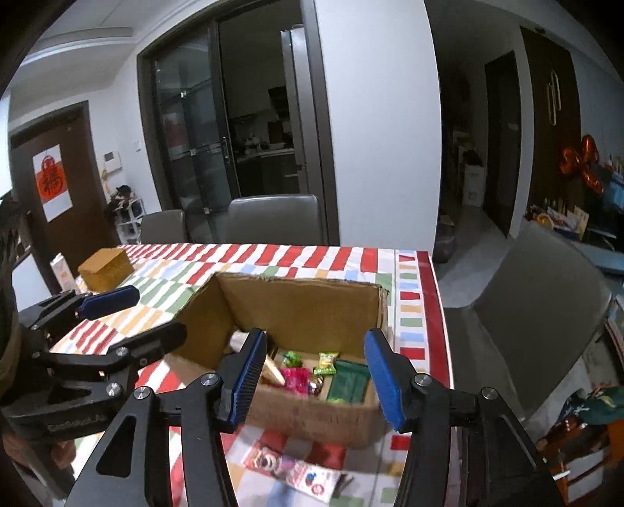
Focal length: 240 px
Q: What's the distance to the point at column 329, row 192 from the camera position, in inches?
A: approximately 53.1 in
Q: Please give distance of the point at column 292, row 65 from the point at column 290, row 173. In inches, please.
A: approximately 86.4 in
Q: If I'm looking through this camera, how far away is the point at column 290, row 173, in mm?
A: approximately 3328 mm
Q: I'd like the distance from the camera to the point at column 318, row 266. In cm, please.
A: approximately 58.5 cm
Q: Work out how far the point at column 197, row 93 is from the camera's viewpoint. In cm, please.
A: approximately 123.8 cm
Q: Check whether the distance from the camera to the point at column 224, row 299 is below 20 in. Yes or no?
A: yes
